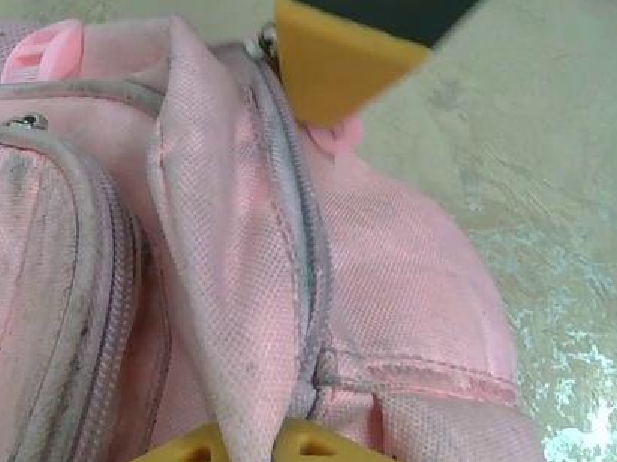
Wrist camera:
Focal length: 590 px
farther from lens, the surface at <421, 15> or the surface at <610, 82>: the surface at <610, 82>
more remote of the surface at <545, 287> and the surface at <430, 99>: the surface at <430, 99>
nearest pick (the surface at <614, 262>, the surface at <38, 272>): the surface at <38, 272>
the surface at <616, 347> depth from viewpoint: 0.264 m
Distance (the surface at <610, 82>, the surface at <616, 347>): 0.158 m
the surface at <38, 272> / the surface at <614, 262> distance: 0.259 m
